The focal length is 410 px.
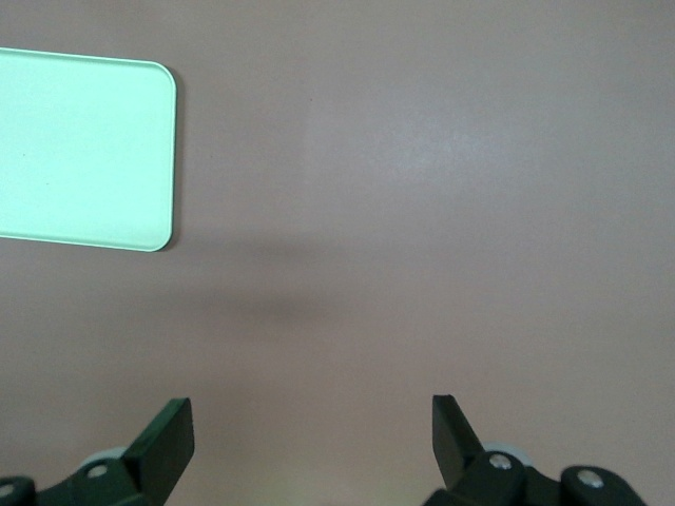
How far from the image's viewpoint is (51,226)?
60.3 centimetres

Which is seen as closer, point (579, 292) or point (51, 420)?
point (579, 292)

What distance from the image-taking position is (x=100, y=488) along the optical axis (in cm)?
9.7

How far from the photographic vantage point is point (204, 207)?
1.951 ft

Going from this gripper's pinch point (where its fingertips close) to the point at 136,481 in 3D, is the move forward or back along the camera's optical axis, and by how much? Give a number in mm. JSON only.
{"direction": "back", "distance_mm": 52}

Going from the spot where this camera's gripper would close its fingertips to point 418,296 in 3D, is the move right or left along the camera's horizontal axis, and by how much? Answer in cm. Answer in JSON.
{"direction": "right", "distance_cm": 12.6}

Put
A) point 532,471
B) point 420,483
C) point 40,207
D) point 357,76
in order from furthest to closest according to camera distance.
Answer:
point 420,483 > point 40,207 > point 357,76 > point 532,471

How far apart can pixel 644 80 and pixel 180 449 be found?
2.255 feet

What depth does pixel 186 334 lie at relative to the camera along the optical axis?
626mm

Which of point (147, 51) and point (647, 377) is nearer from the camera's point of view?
point (147, 51)

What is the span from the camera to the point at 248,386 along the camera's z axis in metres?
0.64

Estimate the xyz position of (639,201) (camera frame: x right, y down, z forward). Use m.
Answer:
(0.422, -0.075, 0.570)

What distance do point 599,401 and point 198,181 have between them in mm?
686

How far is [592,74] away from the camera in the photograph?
0.55 meters

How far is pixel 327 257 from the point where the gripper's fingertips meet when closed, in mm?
439

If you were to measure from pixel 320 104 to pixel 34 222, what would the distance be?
459 mm

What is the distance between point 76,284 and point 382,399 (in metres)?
0.50

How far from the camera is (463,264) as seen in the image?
0.59m

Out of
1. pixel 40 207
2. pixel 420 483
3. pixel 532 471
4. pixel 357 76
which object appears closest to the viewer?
pixel 532 471

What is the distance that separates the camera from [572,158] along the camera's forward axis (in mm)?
564

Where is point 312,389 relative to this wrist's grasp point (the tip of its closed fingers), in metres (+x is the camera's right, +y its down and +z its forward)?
(-0.032, 0.150, 0.469)

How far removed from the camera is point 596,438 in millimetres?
628

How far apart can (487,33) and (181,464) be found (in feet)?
1.98

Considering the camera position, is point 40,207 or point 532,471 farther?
point 40,207

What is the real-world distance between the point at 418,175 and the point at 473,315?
222 millimetres

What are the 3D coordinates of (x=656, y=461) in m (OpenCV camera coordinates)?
(0.491, 0.321, 0.629)

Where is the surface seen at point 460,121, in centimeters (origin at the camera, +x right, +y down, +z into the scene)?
(16.6, -18.4, 56.3)
